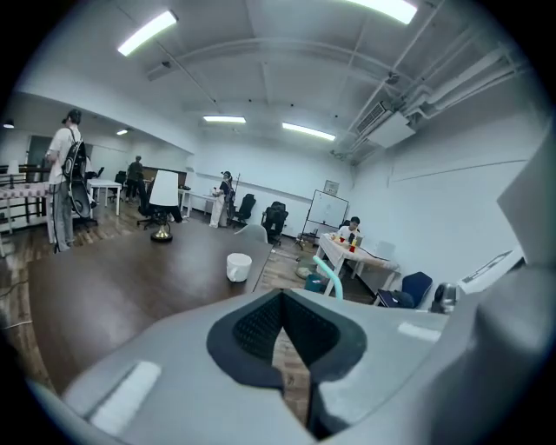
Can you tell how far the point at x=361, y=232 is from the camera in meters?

about 2.78 metres

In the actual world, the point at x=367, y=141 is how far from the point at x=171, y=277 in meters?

about 4.00 metres

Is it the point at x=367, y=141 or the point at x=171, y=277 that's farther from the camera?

the point at x=367, y=141

